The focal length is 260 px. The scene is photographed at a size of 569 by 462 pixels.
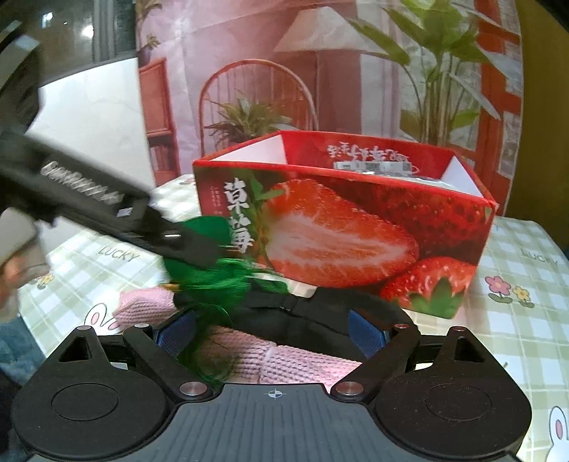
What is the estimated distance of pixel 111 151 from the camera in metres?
0.99

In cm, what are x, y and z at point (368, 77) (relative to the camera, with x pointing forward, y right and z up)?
(48.7, 21.6, 39.1)

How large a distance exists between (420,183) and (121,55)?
4.750 feet

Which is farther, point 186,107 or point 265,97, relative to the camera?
point 186,107

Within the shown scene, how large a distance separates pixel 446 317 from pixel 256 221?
0.22 m

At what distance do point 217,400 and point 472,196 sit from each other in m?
0.21

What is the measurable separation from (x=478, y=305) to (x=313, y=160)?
1.135ft

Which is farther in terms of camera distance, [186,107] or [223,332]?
[186,107]

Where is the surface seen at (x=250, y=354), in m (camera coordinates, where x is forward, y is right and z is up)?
(0.187, -0.018, -0.079)

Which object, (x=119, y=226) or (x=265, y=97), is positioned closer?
(x=119, y=226)

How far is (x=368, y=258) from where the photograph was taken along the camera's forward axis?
0.778ft

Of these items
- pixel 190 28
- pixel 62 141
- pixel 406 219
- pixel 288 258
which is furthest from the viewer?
pixel 62 141

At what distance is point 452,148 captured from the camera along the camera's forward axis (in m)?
0.47

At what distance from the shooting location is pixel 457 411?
4.1cm

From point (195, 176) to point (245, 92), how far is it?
518 millimetres

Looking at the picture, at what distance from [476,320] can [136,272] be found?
0.42 metres

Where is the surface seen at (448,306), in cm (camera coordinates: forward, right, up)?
(21.7, 17.2, -5.7)

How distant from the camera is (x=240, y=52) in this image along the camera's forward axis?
1.962 ft

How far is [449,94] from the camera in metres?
0.41

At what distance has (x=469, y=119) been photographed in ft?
1.34

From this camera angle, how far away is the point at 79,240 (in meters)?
0.42

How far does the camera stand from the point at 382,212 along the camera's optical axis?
0.21 meters

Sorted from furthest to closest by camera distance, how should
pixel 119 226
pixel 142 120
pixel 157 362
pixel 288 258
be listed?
pixel 142 120, pixel 288 258, pixel 119 226, pixel 157 362
